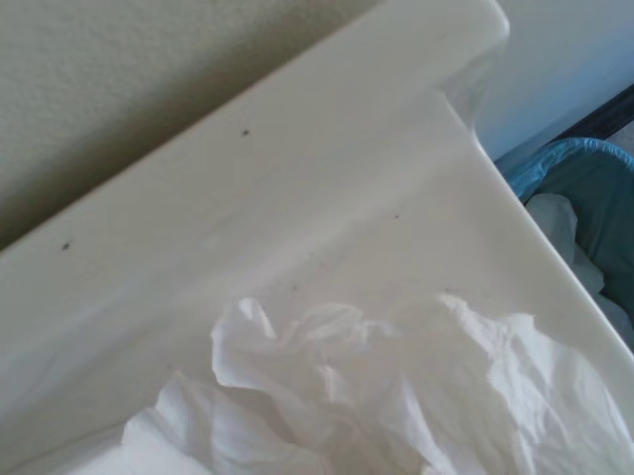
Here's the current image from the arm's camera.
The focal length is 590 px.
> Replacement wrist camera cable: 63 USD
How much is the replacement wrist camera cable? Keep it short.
63 USD
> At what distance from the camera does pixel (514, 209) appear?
Roughly 16.6 centimetres
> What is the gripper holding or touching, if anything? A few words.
Can't tell, no gripper visible
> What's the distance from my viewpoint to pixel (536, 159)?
Roughly 62.0 centimetres
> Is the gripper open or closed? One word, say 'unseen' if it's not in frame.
Unseen
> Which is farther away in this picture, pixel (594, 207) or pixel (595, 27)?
Pixel (594, 207)
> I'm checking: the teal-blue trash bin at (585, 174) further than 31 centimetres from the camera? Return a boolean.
True
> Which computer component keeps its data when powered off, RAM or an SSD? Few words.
An SSD
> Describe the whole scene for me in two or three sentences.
A glossy white surface with a raised ledge sits against a textured beige wall, with a few small dark specks on it. Crumpled white tissue or paper lies along the bottom of the view. At the right, lower down, there's a bin with a blue liner and some white material inside.
